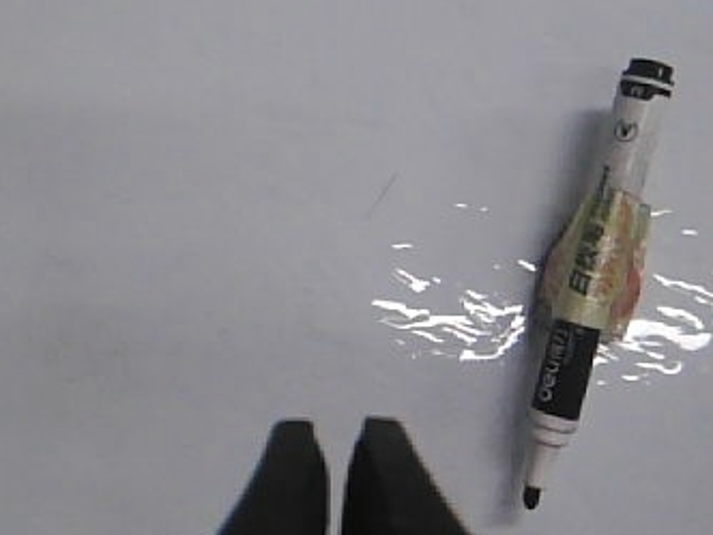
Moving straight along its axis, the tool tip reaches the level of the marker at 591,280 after 180 mm.
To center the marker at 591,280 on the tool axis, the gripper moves 76 mm right and 58 mm down.
